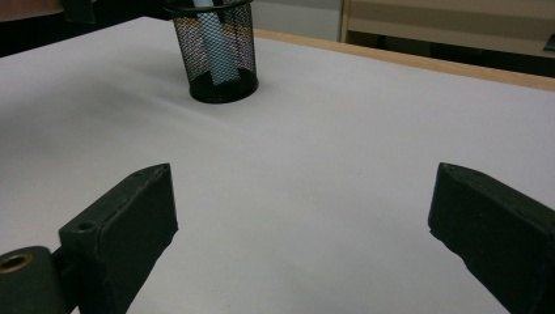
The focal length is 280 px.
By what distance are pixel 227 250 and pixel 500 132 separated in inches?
10.29

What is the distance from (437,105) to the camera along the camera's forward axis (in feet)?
0.975

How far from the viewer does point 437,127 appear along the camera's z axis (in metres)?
0.268

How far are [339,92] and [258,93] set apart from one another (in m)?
0.094

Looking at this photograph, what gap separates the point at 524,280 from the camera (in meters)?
0.065

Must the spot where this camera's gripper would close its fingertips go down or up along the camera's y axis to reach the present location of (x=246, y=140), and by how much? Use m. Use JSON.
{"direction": "up", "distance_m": 0.024}

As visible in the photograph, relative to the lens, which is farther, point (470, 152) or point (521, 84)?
point (521, 84)

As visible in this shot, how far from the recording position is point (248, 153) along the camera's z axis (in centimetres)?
24.9

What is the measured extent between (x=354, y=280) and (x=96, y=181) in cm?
21.0

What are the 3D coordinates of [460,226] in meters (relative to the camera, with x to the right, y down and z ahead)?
(0.053, 0.020, 0.082)

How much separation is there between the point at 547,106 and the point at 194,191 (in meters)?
0.354

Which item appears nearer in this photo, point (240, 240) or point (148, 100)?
point (240, 240)

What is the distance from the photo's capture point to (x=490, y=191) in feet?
0.241

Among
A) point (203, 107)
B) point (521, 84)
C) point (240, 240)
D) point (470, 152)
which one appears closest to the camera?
point (240, 240)

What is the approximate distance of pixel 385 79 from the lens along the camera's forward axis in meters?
0.347

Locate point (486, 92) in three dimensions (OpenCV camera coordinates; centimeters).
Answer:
(23.4, -7.3, 31.4)

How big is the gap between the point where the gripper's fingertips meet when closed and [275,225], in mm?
87

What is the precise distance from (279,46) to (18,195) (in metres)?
0.372

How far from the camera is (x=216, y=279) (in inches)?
6.43

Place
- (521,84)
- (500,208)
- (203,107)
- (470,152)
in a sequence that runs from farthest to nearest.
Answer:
(521,84) > (203,107) > (470,152) > (500,208)

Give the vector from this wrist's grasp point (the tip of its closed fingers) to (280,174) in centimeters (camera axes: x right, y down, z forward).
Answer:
(-0.5, 0.5, 11.5)

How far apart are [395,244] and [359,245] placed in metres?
0.023

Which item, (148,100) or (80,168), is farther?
(148,100)

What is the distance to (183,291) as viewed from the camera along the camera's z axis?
159 mm

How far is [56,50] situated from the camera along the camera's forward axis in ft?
1.571

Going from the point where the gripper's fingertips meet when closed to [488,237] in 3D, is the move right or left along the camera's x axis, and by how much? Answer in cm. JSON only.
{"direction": "right", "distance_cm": 4.6}

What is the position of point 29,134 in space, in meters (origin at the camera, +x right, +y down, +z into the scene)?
(-0.252, -0.024, 0.287)
